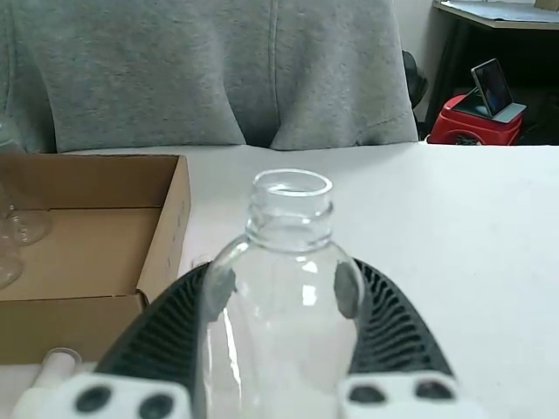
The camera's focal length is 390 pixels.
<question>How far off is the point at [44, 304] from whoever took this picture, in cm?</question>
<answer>around 23 centimeters</answer>
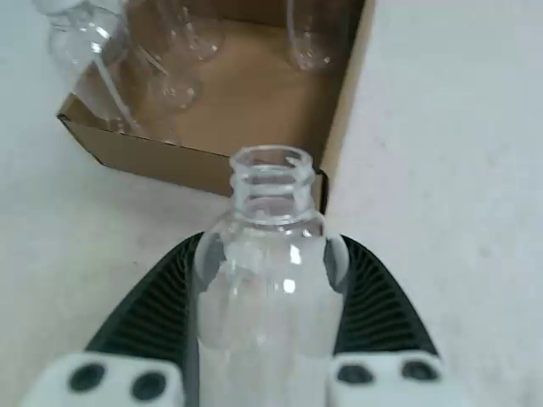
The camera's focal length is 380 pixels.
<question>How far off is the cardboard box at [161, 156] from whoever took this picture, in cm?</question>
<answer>around 23 centimeters</answer>
